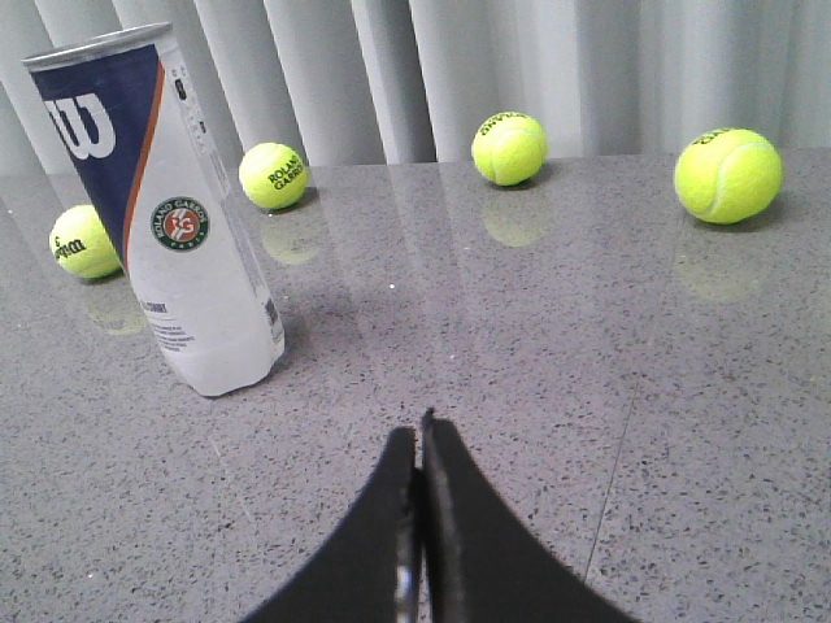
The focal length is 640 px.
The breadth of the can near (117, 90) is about 6.7 cm.
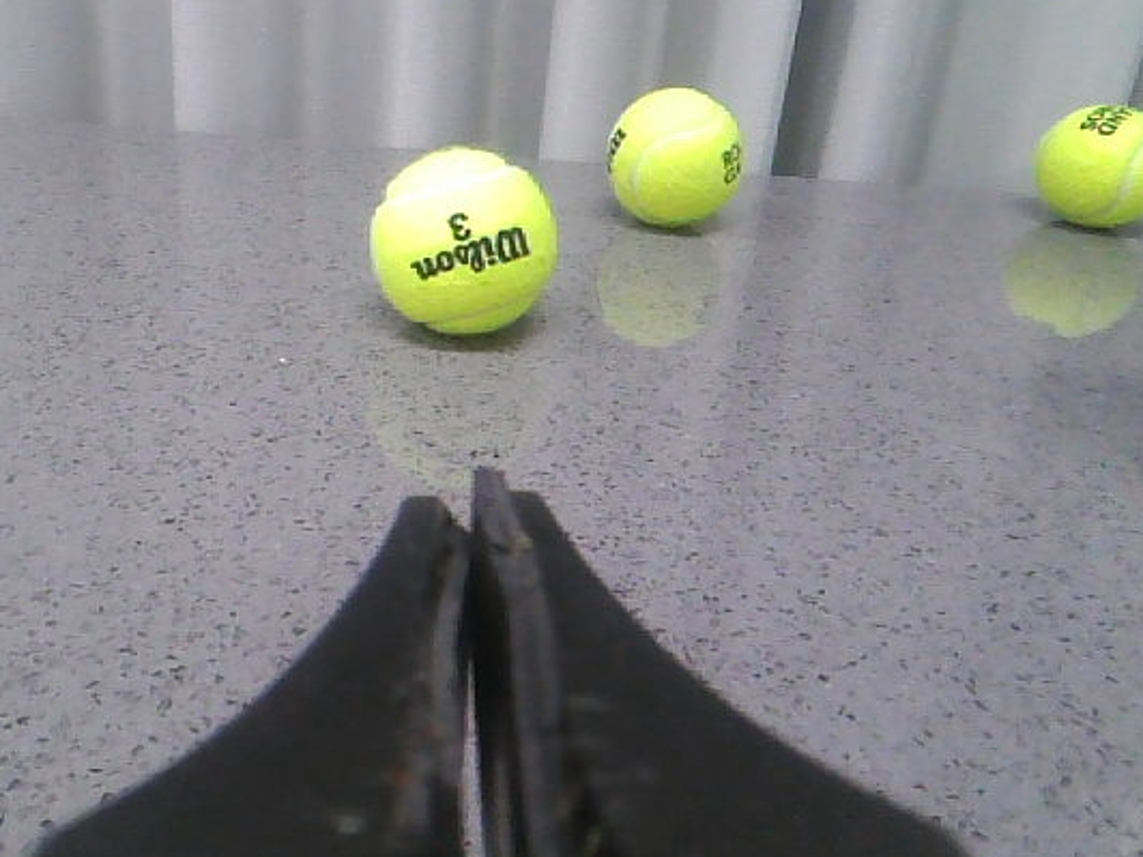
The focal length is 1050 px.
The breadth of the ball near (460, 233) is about 6.6 cm.
